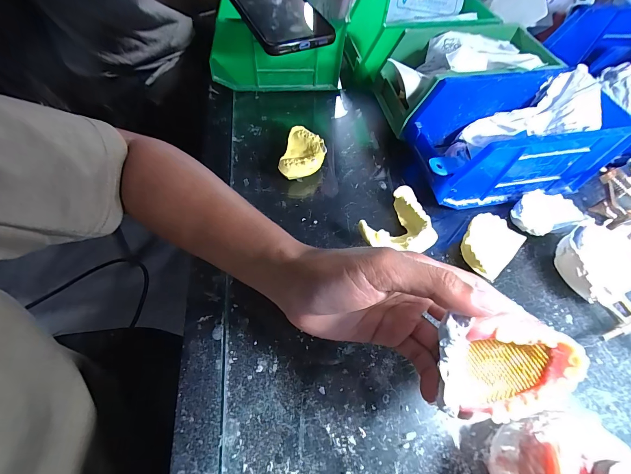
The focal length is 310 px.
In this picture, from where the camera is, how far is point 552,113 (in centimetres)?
31.6

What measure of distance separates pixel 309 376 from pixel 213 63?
1.275 ft

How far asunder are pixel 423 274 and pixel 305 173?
0.654 ft

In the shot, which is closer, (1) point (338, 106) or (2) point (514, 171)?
(2) point (514, 171)

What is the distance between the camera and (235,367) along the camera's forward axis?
0.775 ft

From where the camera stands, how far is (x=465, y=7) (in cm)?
39.1

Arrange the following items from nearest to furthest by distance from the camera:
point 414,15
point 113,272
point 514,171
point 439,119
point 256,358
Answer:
point 256,358 → point 514,171 → point 439,119 → point 414,15 → point 113,272

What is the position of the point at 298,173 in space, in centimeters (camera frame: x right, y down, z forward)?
(-1.9, -6.6, 32.2)

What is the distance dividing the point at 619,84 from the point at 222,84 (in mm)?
449

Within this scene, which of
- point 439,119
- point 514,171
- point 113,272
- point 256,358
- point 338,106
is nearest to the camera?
point 256,358

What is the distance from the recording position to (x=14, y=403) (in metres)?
0.219

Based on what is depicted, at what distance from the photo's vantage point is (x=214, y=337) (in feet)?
0.811

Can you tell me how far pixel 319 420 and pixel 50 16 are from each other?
98.6 cm

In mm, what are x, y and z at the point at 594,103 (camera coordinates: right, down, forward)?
(257, -123, 288)

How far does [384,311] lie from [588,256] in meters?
0.187

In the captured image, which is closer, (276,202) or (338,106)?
(276,202)

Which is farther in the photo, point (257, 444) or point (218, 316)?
point (218, 316)

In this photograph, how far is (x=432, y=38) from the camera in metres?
0.335

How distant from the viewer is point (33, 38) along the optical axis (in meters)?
0.721

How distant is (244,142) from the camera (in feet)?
1.185

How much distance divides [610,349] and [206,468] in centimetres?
32.1

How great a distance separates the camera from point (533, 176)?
0.303 metres

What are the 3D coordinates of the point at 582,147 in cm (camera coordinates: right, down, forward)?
(23.5, -7.9, 27.6)
